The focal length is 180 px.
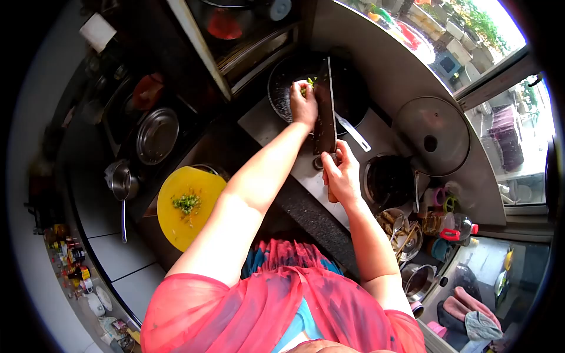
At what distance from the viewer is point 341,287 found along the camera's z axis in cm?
25.3

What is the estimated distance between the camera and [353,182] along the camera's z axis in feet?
1.05

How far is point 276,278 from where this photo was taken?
27.2 centimetres

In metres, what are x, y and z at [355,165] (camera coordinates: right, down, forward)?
(0.139, -0.029, 0.334)

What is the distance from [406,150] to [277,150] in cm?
56.4

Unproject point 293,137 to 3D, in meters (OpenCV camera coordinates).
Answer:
(0.018, -0.084, 0.350)

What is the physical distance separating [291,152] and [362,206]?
0.572 feet

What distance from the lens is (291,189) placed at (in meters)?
0.62

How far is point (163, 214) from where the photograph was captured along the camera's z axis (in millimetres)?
618

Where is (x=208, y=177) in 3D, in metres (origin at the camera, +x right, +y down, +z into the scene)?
(-0.286, -0.013, 0.649)

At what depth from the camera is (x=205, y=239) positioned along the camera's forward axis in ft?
0.74

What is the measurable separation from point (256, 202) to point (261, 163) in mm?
68

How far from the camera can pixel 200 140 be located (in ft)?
2.19

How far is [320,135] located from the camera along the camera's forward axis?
0.39m

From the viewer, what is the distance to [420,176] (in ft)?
2.26
